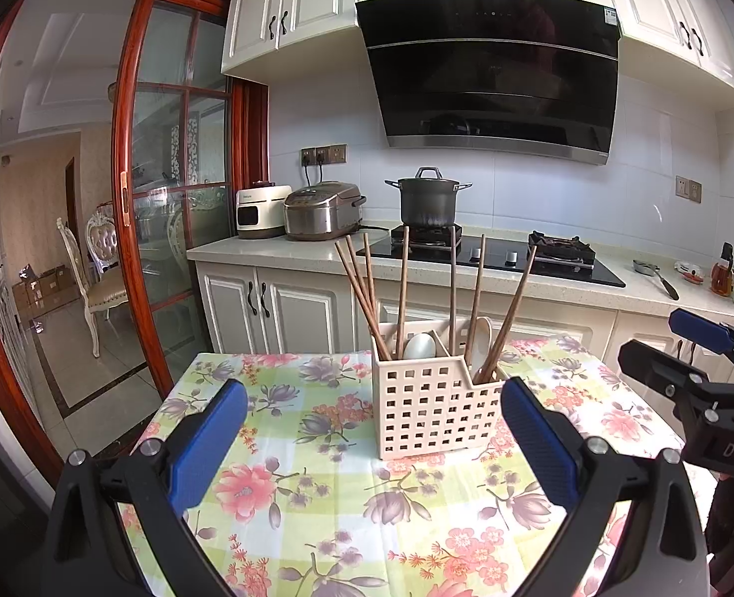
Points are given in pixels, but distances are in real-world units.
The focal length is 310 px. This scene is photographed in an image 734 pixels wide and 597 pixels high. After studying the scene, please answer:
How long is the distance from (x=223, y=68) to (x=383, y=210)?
42.25 inches

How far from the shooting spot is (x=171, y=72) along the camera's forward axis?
3.030 feet

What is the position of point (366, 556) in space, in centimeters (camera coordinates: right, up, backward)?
(-0.2, -24.2, -21.4)

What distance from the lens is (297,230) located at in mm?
1140

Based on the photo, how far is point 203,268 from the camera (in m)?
1.150

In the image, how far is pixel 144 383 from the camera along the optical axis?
61.71 inches

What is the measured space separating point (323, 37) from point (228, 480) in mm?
1329

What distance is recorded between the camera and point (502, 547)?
0.675 ft

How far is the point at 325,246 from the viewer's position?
104.5 cm

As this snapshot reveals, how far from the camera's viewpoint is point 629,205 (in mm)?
900

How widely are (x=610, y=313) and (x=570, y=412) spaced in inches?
16.28

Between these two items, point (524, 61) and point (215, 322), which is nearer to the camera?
point (524, 61)

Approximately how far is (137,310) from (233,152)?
935mm

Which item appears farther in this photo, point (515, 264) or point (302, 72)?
point (302, 72)

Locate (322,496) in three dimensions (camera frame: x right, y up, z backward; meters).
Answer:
(-0.049, -0.215, -0.284)

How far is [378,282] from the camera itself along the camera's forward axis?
33.55 inches

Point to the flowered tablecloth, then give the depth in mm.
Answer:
[295, 466], 324 mm

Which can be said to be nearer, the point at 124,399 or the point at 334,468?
the point at 334,468
